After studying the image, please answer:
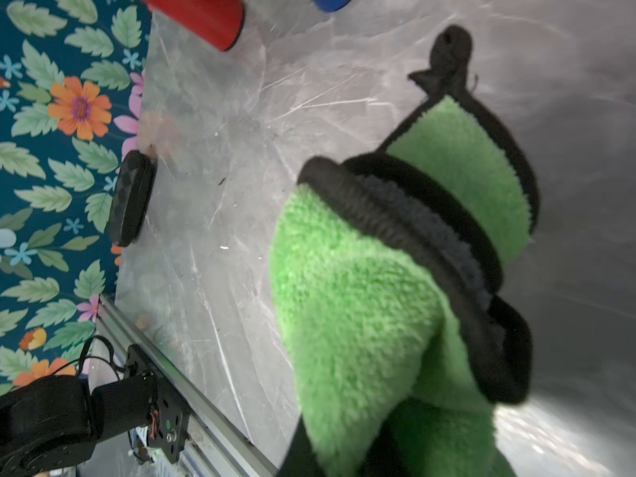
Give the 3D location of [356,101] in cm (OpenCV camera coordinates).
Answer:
(3.4, -10.8, 22.1)

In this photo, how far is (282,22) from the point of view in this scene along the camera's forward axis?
288 millimetres

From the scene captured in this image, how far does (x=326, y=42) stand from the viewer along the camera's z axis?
9.67 inches

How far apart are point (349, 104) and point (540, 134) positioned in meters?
0.14

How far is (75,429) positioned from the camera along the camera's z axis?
0.32m

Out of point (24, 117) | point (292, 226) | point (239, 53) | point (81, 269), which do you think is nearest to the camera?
point (292, 226)

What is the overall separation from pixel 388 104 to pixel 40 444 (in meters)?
0.46

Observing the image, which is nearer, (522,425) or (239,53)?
(522,425)

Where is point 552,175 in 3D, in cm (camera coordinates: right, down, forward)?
(12.8, -3.2, 13.8)

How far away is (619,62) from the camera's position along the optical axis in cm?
12.2

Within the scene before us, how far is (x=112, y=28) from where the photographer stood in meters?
0.56

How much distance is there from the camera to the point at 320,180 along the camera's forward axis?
6.9 cm

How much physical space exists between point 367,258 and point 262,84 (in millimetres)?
304

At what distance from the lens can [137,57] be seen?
0.59m

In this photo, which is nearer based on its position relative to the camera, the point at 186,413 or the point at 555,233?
the point at 555,233

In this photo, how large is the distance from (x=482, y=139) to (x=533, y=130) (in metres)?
0.10

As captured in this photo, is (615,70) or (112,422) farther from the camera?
(112,422)

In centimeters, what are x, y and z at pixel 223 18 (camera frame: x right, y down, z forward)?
(-11.0, -24.3, 31.7)

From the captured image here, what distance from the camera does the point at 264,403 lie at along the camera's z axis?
27.7 cm

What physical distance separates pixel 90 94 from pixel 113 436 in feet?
1.88

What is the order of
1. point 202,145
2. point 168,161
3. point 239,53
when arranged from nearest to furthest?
point 239,53 < point 202,145 < point 168,161

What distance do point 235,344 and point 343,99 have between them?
267 millimetres

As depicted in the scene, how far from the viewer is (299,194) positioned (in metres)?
0.07
